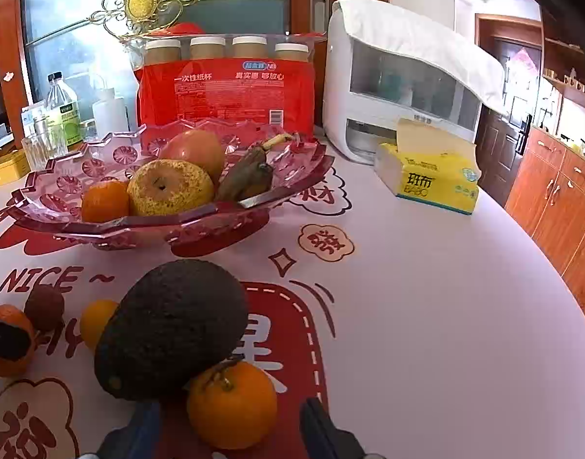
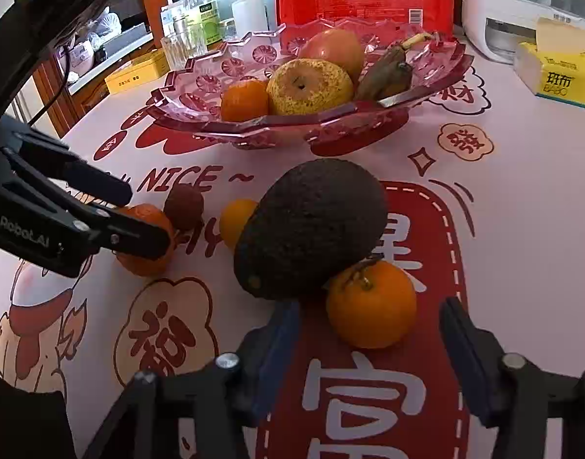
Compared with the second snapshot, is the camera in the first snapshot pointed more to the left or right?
right
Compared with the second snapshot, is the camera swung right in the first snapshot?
yes
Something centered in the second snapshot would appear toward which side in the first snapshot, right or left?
left
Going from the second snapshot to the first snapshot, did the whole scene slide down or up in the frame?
down
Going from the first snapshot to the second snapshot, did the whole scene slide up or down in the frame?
up
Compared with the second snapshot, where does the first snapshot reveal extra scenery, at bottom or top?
top
